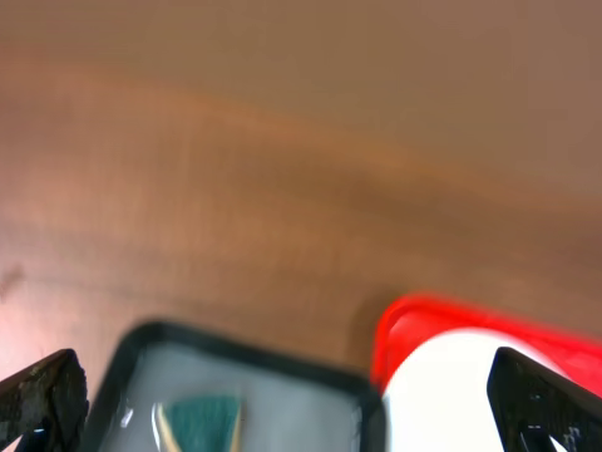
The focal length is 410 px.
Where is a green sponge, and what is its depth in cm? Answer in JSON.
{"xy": [200, 419], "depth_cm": 25.8}
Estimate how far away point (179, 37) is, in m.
0.408
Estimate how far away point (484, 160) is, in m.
0.482
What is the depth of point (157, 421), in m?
0.275
